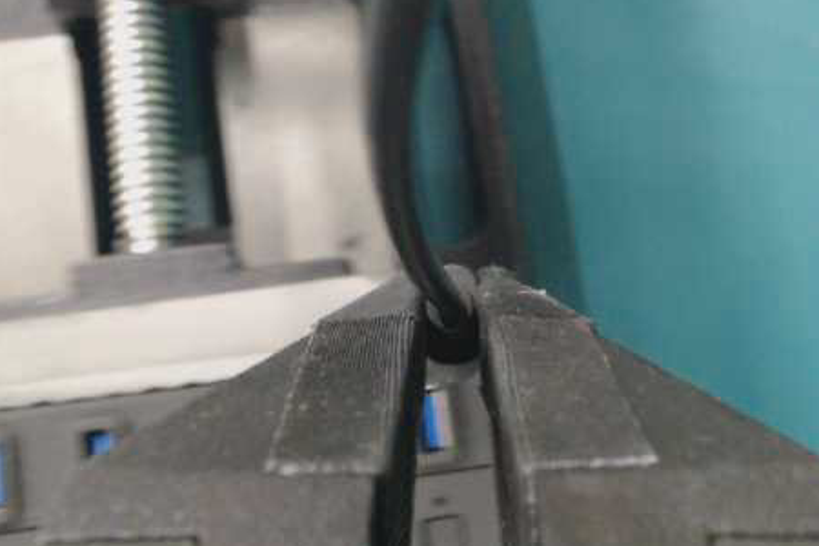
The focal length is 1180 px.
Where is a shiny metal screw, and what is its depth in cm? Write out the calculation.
Location: (133, 24)
Edges: (106, 111), (175, 106)
Size in pixels = sqrt((175 - 106)**2 + (111 - 106)**2) = 69 px
Physical size ~ 1.4 cm
Depth = focal length * physical size / size in pixels = 1180 * 1.4 / 69 = 23.9 cm
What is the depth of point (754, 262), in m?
0.292
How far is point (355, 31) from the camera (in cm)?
26.8
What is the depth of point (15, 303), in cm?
22.9
